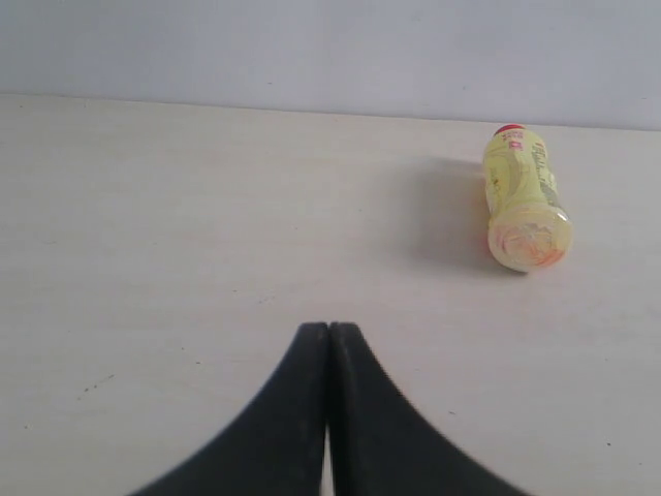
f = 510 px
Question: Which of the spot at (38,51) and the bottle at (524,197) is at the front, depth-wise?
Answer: The bottle at (524,197)

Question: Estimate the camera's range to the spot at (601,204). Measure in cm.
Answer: 51.5 cm

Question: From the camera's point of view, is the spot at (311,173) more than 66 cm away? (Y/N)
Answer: N

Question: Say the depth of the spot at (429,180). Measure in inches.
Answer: 20.8 in

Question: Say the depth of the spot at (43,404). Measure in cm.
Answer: 28.8 cm

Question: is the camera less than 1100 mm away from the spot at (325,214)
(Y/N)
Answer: Y

